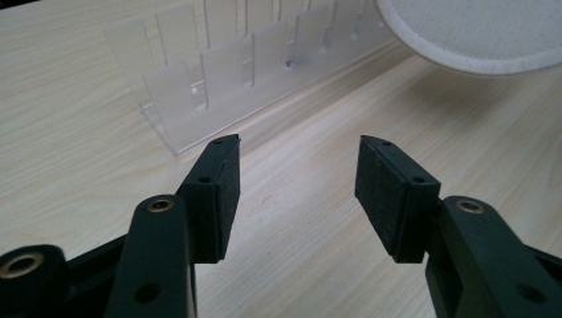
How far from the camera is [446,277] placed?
0.221 feet

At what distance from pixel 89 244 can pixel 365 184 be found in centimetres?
16.1

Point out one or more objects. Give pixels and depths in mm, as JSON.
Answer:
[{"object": "rack", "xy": [244, 60], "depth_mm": 191}]

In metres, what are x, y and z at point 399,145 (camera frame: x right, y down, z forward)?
(0.089, -0.011, 0.216)

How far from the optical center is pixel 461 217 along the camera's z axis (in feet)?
0.214

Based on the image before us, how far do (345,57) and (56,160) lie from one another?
248 mm

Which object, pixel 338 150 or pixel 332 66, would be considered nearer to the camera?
pixel 338 150

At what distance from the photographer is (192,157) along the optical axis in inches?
8.16

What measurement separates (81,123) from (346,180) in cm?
21.1

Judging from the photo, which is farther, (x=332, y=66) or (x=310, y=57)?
(x=332, y=66)

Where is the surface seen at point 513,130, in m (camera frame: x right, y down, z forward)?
(0.184, -0.023, 0.225)

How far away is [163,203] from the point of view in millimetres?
74

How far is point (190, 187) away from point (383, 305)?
12.5 centimetres

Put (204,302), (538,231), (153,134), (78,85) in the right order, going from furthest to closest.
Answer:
(78,85)
(153,134)
(538,231)
(204,302)

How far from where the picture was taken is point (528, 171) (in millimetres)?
201

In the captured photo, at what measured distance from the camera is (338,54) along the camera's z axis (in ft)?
0.843

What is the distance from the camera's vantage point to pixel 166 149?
0.697 feet

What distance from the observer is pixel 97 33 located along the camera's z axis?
12.46 inches
